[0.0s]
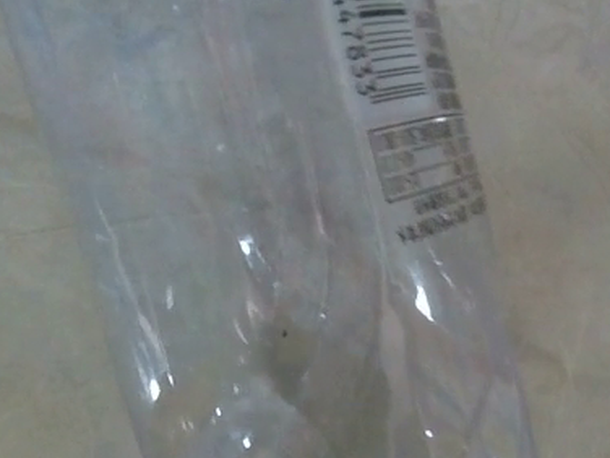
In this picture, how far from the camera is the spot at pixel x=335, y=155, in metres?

around 0.124 m

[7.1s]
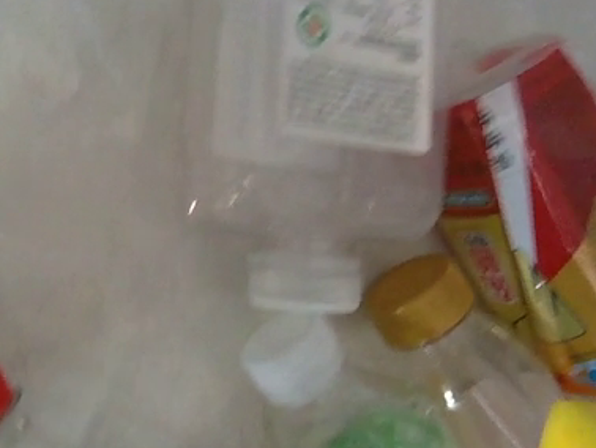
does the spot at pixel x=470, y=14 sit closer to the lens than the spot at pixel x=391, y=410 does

no

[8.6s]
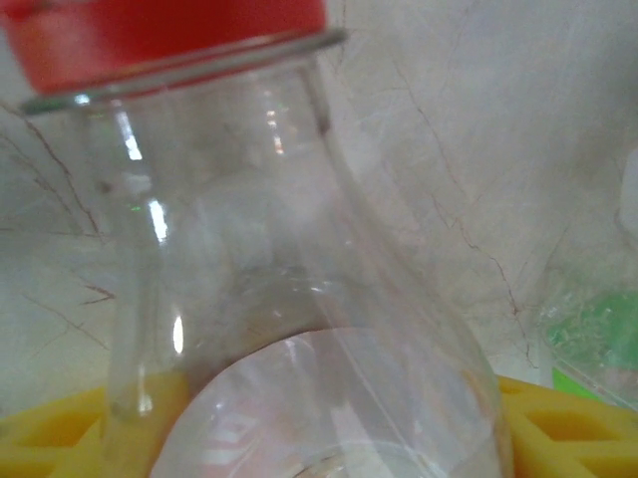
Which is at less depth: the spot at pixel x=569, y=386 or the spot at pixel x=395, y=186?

the spot at pixel x=395, y=186

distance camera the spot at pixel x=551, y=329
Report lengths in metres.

around 0.131 m

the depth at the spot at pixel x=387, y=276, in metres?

around 0.097 m

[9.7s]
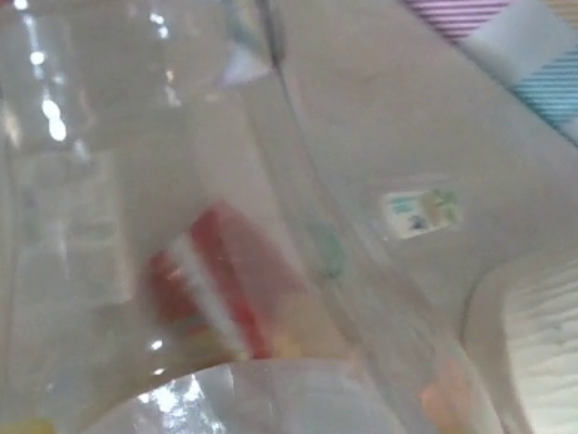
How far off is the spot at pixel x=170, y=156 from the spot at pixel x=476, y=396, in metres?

around 0.280 m

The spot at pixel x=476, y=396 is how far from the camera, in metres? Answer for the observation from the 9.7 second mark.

around 0.437 m

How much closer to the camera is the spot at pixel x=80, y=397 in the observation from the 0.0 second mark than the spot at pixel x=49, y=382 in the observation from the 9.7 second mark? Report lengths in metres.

0.157 m

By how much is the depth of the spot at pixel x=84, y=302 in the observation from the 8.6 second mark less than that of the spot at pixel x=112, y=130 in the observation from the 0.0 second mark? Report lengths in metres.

0.043 m

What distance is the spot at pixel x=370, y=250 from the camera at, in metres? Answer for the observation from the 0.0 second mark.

around 0.125 m

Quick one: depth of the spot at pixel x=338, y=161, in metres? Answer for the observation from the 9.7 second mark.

around 0.456 m

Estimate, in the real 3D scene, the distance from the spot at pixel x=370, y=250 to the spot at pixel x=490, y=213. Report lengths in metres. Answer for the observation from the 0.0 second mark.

around 0.027 m

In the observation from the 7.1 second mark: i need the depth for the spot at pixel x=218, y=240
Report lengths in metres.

around 0.236 m

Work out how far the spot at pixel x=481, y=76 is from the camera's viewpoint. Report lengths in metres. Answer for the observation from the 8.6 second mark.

around 0.085 m

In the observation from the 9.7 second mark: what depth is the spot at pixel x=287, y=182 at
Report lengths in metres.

around 0.415 m

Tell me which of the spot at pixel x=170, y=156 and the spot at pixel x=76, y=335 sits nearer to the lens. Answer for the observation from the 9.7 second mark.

the spot at pixel x=76, y=335

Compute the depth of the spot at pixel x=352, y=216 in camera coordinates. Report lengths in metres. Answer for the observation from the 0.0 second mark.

around 0.124 m

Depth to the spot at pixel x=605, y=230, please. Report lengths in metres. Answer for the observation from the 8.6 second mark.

around 0.122 m

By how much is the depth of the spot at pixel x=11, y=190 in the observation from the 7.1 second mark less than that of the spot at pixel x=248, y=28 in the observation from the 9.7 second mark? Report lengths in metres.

0.256 m

